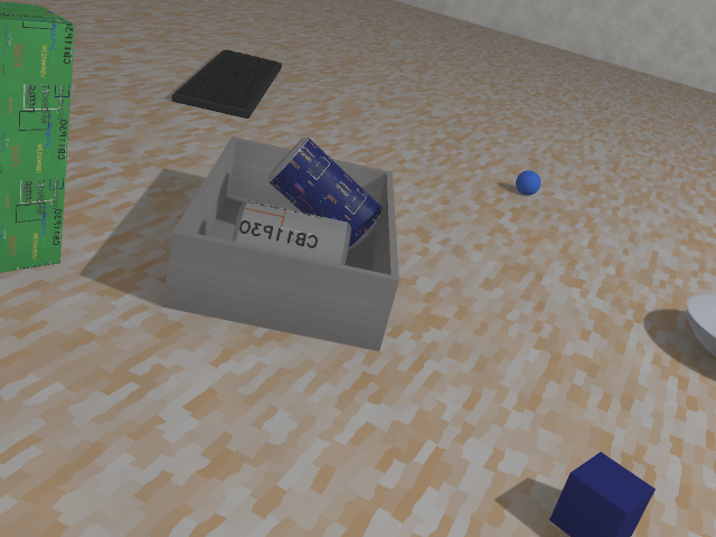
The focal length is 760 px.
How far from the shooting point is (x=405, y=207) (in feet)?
3.473

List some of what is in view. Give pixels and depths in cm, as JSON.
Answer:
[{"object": "can", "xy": [324, 189], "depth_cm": 81.9}, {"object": "keyboard", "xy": [229, 84], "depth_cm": 137.7}, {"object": "block", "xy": [601, 500], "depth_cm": 51.4}, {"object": "ball", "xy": [528, 182], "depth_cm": 121.2}]

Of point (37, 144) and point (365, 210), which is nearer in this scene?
point (37, 144)

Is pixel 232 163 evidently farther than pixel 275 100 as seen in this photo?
No

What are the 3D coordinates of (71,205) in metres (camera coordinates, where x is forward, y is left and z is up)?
(0.829, 0.312, 0.069)

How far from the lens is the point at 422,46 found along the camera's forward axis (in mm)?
2409

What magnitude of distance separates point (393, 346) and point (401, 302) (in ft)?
0.302

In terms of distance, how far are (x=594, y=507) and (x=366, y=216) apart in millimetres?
412

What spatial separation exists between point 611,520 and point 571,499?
30 mm

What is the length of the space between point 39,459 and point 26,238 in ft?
0.841

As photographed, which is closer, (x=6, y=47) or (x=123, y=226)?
(x=6, y=47)

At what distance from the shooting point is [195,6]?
2.133 m

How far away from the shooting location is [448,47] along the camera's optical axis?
8.245ft

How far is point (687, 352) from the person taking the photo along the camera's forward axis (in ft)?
2.772

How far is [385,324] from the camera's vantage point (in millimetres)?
688

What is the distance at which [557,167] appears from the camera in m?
1.443

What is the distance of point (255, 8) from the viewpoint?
7.676ft

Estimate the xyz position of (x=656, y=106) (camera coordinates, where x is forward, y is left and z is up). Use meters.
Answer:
(2.379, -0.930, 0.504)
